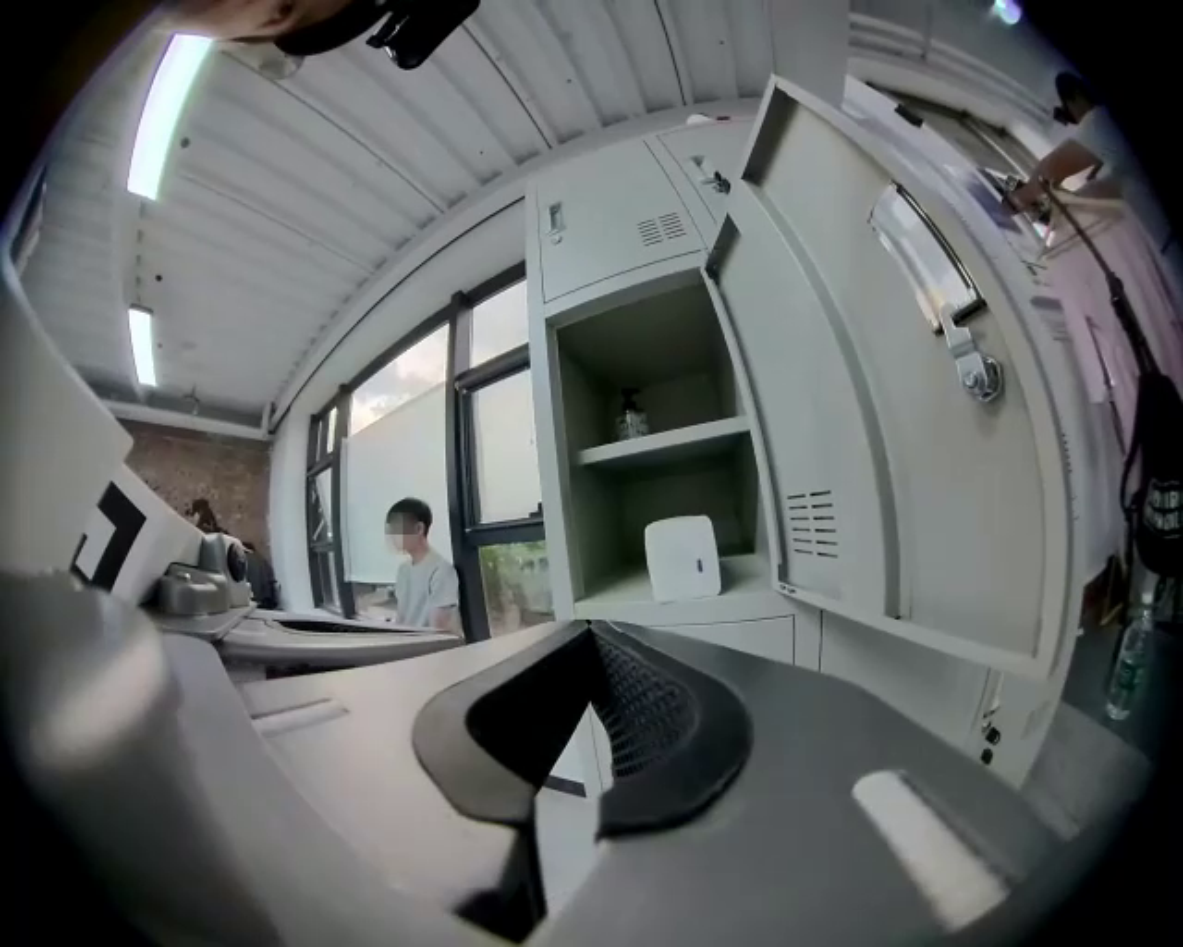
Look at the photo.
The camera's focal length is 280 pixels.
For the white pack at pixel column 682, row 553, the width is 8.0 cm.
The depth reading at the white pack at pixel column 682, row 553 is 29.5 cm.
